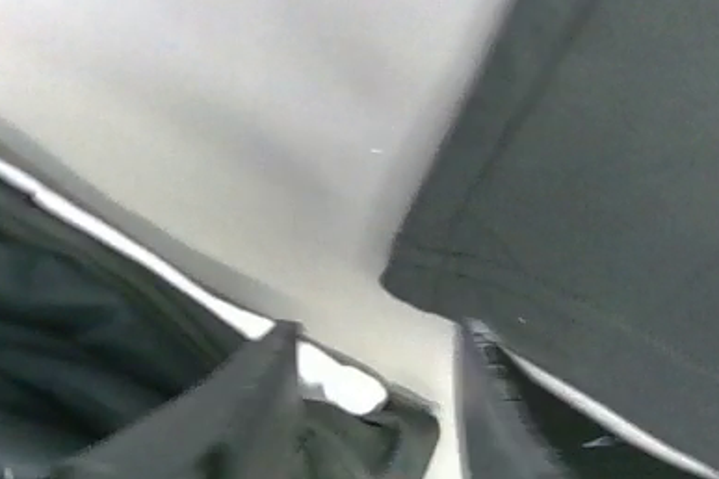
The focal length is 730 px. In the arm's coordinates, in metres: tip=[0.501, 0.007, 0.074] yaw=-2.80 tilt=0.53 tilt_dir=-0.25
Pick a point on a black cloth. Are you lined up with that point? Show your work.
Black cloth: at (686, 197)
Spot straight below the gripper: (465, 219)
Error right in the picture ≈ 0.051 m
Error up in the picture ≈ 0.017 m
Picture right, in the arm's axes = (cos(yaw), sin(yaw)) = (cos(-2.80), sin(-2.80)) = (-0.942, -0.335)
Picture up, in the arm's axes = (-sin(yaw), cos(yaw)) = (0.335, -0.942)
Move = error right · picture right + error up · picture up = 0.051 · (-0.942, -0.335) + 0.017 · (0.335, -0.942) = (-0.042, -0.033) m
Target = tip + move = (0.501, 0.007) + (-0.042, -0.033) = (0.459, -0.026) m
Distance to move = √((-0.042)² + (-0.033)²) = 0.053 m
Lined up (within 0.02 m)? 0.053 ≥ 0.02, so no
